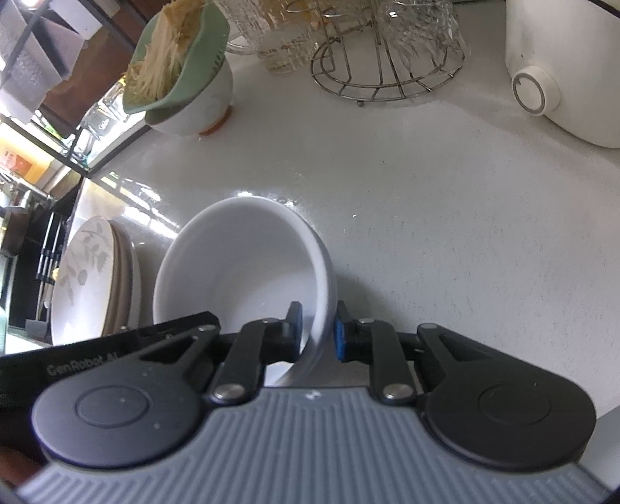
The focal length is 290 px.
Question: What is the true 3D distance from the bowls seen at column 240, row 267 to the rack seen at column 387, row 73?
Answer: Close to 9.2 in.

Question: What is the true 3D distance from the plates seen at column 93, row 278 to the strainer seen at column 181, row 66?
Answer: Close to 10.7 in.

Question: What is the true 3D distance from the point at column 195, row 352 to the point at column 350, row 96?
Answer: Close to 10.4 in.

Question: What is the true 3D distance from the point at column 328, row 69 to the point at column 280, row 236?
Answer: Close to 9.1 in.

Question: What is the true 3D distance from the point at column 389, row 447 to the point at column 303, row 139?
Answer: Close to 10.0 in.

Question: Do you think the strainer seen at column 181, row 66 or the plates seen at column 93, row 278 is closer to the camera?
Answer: Pretty sure it's the strainer.

